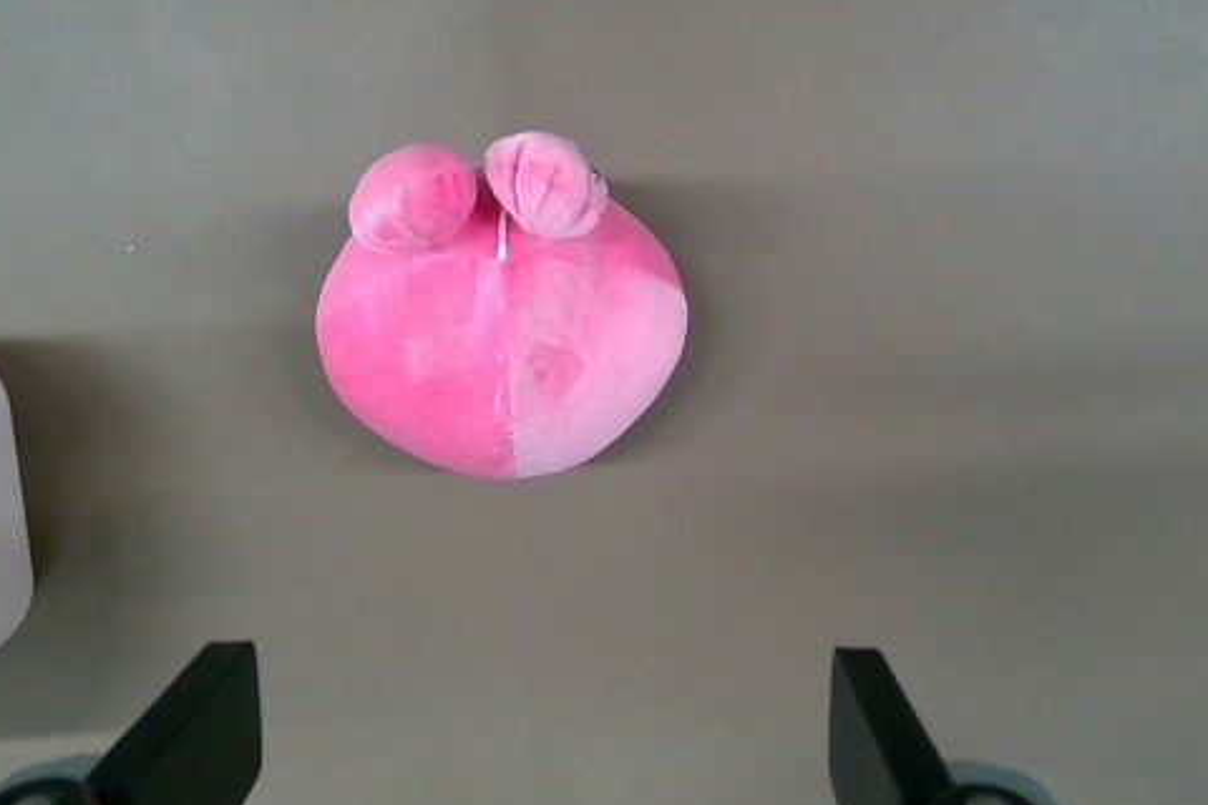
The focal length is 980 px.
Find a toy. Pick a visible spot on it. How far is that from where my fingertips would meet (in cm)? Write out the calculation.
Where the fingertips would meet: at (556, 672), depth ≈ 16.4 cm
Toy: at (499, 308), depth ≈ 44.2 cm
Ahead = object depth - fingertip depth = 44.2 - 16.4 = 27.8 cm
Right of the fingertips ≈ -4.4 cm
Down from the fingertips ≈ -6.4 cm
Total distance = √(ahead² + right² + down²) = √(27.8² + (-4.4)² + (-6.4)²) = 28.9 cm
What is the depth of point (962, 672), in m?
0.619
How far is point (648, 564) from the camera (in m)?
0.606
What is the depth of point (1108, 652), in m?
0.617
